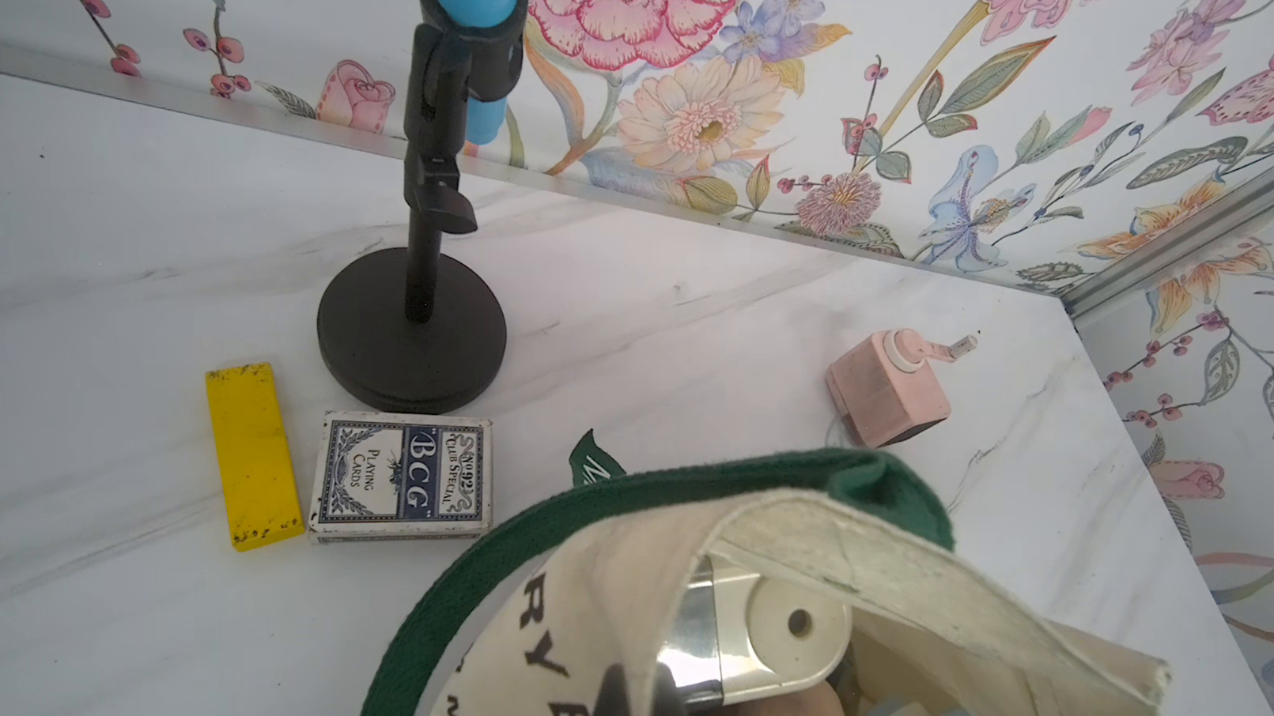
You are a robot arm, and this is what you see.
What size is the yellow bar along its longest edge?
9.2 centimetres

Farther one, the yellow bar or the microphone stand?
the microphone stand

What is the depth value of the card deck?
28.9 centimetres

